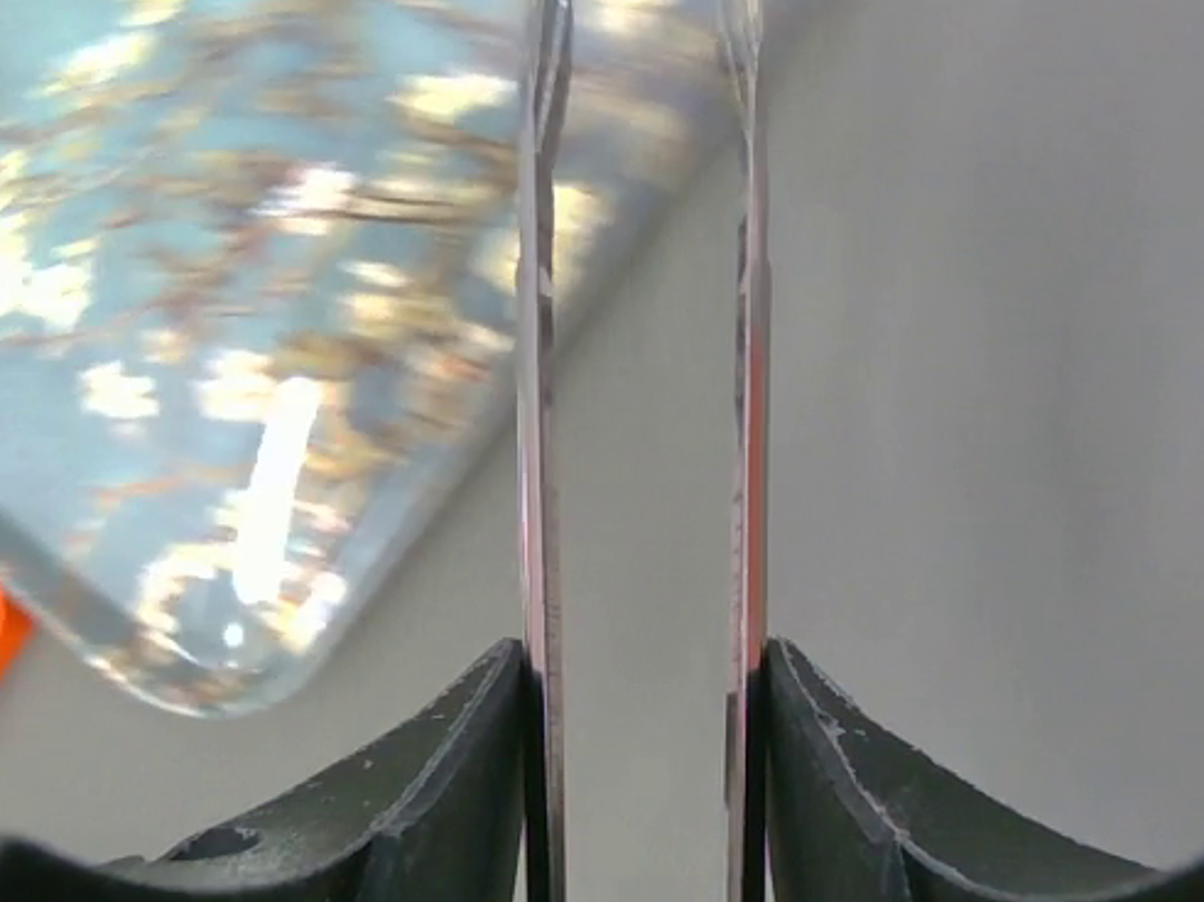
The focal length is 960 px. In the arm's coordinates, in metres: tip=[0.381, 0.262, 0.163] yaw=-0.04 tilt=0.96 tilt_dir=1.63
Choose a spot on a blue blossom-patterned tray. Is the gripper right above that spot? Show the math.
Blue blossom-patterned tray: at (204, 172)
Where the gripper would land: (710, 637)
Gap right in the picture ≈ -0.162 m
Gap up in the picture ≈ 0.146 m
Picture right, in the arm's axes = (cos(yaw), sin(yaw)) = (cos(-0.04), sin(-0.04)) = (0.999, -0.040)
Picture up, in the arm's axes = (-sin(yaw), cos(yaw)) = (0.040, 0.999)
Move = gap right × picture right + gap up × picture up = -0.162 × (0.999, -0.040) + 0.146 × (0.040, 0.999) = (-0.156, 0.152) m
Target = tip + move = (0.381, 0.262) + (-0.156, 0.152) = (0.225, 0.414) m
Length of the move = √((-0.156)² + 0.152²) = 0.218 m
Lined up (within 0.02 m)? 0.218 ≥ 0.02, so no
